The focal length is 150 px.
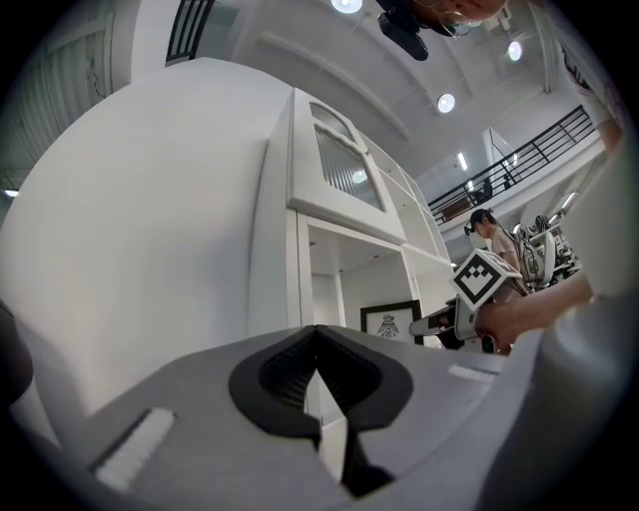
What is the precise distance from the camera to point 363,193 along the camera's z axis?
305 millimetres

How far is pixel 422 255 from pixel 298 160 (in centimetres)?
45.6

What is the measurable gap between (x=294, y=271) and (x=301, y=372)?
3.81 inches

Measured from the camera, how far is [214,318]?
26.7cm

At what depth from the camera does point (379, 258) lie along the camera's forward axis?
1.196ft

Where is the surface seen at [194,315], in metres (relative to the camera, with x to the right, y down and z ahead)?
(-0.256, 0.131, 0.247)

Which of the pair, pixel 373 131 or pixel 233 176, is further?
pixel 373 131

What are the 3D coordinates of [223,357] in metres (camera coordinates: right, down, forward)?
(-0.047, 0.052, 0.058)

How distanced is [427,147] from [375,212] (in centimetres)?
551.5

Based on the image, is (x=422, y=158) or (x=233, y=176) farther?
(x=422, y=158)

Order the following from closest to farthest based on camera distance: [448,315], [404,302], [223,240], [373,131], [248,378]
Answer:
[248,378]
[448,315]
[404,302]
[223,240]
[373,131]

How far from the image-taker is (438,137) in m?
3.017

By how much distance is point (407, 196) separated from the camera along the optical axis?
62.8cm

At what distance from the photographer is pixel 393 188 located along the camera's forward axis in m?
0.579

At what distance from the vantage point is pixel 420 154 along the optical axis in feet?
12.226

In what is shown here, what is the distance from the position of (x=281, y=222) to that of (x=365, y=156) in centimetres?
40.5

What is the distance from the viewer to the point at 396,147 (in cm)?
384.0

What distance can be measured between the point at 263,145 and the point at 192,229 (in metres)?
0.464

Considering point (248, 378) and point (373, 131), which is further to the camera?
point (373, 131)

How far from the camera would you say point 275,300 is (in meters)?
0.170

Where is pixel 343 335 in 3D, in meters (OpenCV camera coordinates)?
(0.016, 0.052, 0.087)

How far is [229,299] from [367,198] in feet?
1.239

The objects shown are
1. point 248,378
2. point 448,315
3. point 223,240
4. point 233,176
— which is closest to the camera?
point 248,378
